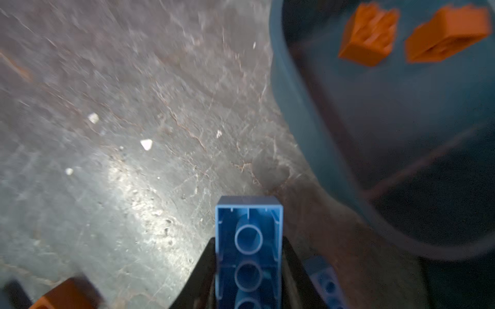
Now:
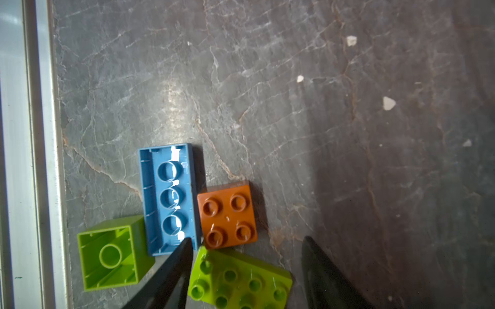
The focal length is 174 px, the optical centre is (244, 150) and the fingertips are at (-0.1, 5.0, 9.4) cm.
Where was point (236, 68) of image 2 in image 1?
[11, 197]
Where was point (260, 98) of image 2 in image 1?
[44, 207]
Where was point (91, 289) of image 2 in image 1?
out of view
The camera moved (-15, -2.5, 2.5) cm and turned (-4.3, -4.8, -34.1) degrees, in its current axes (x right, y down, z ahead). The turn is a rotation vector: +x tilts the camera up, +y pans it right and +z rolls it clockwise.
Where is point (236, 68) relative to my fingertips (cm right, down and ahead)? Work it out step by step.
Match in image 1: (11, 197)
Lens distortion: small
Corrected for the turn = (11, 197) rotated by (4.3, 4.8, 34.1) degrees = (61, 58)
Shift in x = 61 − 236 = -175 px
Pixels from centre = 61 − 244 = -183 px
Depth = (focal length × move right − pixels from centre × move ahead) / shift = (174 × (-15) − (-183) × 2.5) / (-175) = (-2610 − (-457.5)) / (-175) = -2152.5 / (-175) = 12.3 cm
Right of the camera ≈ -0.6 cm
Down from the camera ≈ -5.4 cm
From the fingertips = (right, down, depth) − fingertips = (-0.6, -5.4, 12.3) − (-0.1, 5.0, 9.4) = (-0.5, -10.4, 2.9) cm
Between the fingers? no
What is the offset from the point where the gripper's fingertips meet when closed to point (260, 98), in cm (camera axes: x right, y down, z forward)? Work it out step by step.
Match in image 1: (44, 207)
Lens distortion: small
Corrected for the turn = (44, 207) rotated by (4.3, 4.8, 34.1) degrees = (80, 83)
Shift in x = 80 − 260 = -180 px
Pixels from centre = 80 − 244 = -164 px
Depth = (focal length × move right − pixels from centre × move ahead) / shift = (174 × (-15) − (-164) × 2.5) / (-180) = (-2610 − (-410)) / (-180) = -2200 / (-180) = 12.2 cm
Right of the camera ≈ 1.1 cm
Down from the camera ≈ -3.4 cm
From the fingertips = (right, down, depth) − fingertips = (1.1, -3.4, 12.2) − (-0.1, 5.0, 9.4) = (1.2, -8.4, 2.8) cm
Between the fingers? no
